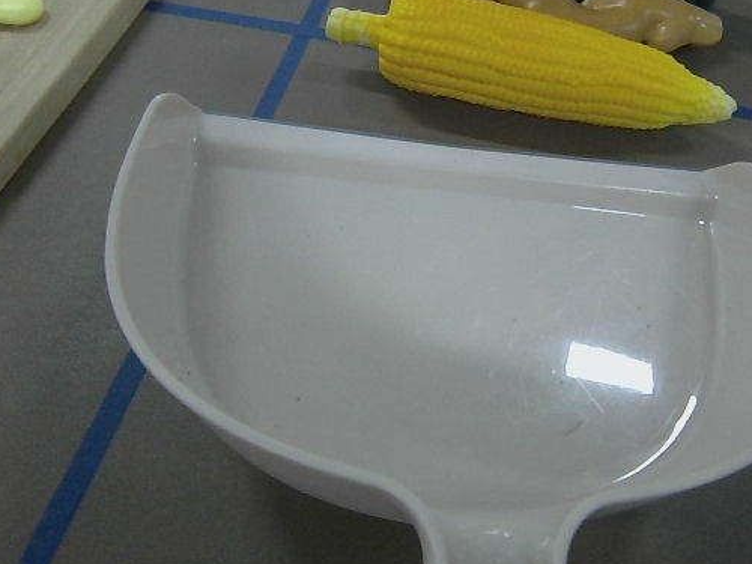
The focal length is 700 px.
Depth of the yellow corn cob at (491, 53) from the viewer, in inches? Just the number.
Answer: 13.3
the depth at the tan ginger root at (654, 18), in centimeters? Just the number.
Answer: 37.8
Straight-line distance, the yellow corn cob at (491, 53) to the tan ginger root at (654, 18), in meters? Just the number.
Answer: 0.104
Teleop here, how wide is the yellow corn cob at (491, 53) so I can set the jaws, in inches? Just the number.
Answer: 1.8
